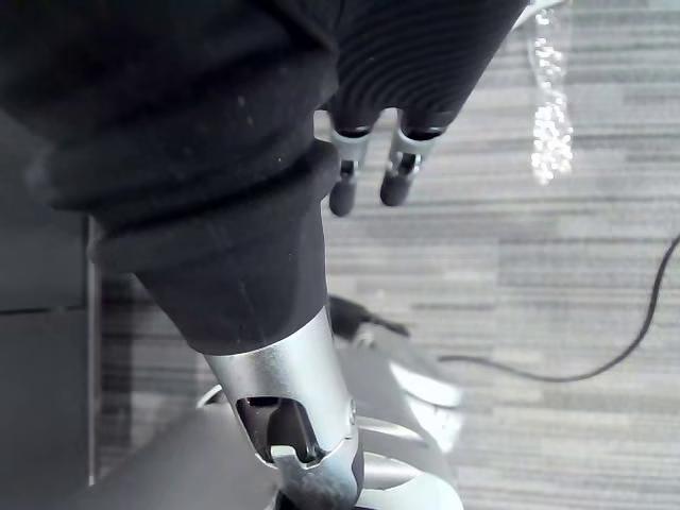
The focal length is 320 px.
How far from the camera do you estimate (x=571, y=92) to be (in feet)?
1.738

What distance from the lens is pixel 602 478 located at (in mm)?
514

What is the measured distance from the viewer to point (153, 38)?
38 millimetres

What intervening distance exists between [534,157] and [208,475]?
622mm

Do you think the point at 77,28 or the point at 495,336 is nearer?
the point at 77,28

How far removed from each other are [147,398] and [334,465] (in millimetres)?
688

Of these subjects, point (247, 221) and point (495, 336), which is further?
point (495, 336)

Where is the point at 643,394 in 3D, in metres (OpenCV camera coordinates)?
(0.502, 0.208, 0.508)

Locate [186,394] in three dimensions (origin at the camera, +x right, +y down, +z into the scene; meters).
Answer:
(-0.286, 0.254, 0.632)

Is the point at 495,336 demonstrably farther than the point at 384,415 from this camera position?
Yes

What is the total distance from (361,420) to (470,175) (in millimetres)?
494

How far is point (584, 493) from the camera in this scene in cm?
51.8

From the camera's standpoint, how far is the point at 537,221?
53.6 centimetres

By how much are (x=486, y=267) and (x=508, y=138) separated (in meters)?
0.220

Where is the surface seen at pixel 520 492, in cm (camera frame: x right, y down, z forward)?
(31.5, 37.9, 53.2)

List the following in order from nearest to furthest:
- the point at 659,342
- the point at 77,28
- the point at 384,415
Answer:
the point at 77,28 < the point at 384,415 < the point at 659,342

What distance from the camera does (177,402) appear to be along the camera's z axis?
0.635 m

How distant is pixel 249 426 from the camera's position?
8.9 cm

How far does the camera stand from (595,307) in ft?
1.710

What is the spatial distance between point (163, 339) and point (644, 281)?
857 mm

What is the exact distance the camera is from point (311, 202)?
0.062 meters

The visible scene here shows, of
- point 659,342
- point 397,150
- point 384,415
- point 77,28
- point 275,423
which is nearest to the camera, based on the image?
point 77,28

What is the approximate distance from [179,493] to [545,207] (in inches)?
24.02
